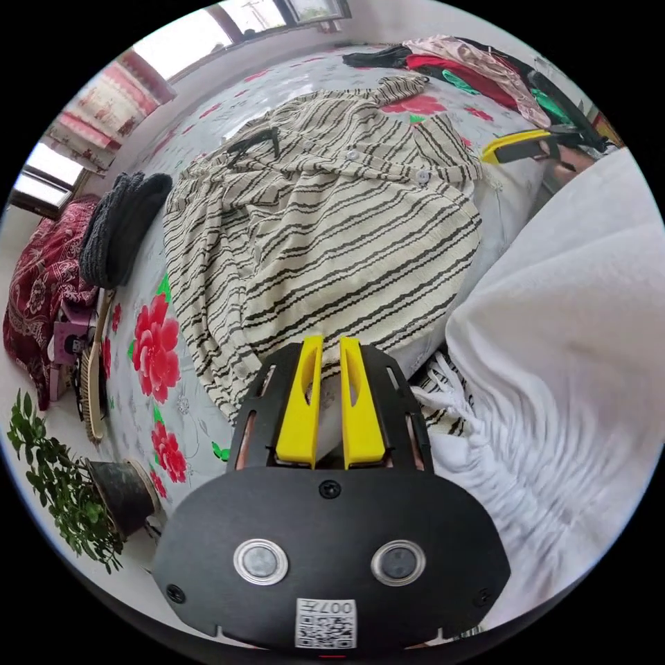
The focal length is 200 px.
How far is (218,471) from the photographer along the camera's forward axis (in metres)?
0.242

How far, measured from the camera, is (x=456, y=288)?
0.192 metres

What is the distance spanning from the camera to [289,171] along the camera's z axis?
0.820 feet

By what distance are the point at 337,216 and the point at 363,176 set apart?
3.30 inches

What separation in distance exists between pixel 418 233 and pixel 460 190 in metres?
0.118

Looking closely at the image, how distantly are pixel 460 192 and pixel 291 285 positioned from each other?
25.3 cm

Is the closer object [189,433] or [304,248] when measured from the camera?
[304,248]

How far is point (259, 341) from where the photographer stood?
20.0 cm

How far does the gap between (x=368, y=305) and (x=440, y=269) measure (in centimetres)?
9.7

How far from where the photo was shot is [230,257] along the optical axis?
0.857ft

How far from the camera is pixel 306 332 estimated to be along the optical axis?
20.9 cm

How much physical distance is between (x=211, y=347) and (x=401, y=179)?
0.362 meters

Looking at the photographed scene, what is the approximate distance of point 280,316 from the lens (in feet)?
0.683

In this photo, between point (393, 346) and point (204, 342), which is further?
point (204, 342)

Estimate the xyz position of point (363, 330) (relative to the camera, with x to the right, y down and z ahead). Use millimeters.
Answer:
(31, -8, 210)

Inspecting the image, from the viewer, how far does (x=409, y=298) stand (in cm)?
20.5

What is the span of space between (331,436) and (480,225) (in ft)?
1.063

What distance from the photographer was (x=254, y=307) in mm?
202

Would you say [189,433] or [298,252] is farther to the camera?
[189,433]

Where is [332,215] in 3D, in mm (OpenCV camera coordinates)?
(-3, -160, 225)

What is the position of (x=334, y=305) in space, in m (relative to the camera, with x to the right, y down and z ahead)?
(0.000, -0.035, 0.211)
